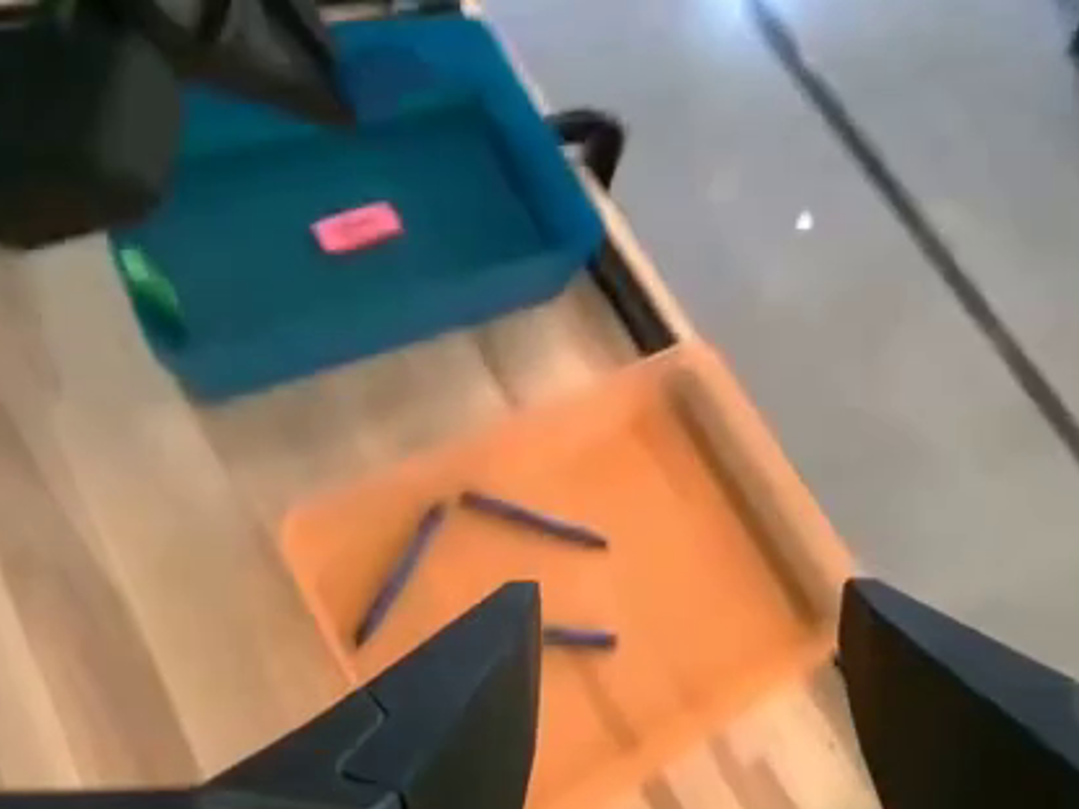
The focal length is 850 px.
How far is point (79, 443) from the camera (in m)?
0.43
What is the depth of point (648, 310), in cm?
56.3
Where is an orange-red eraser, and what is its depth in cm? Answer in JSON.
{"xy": [365, 225], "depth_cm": 53.2}
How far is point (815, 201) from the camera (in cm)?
204.3
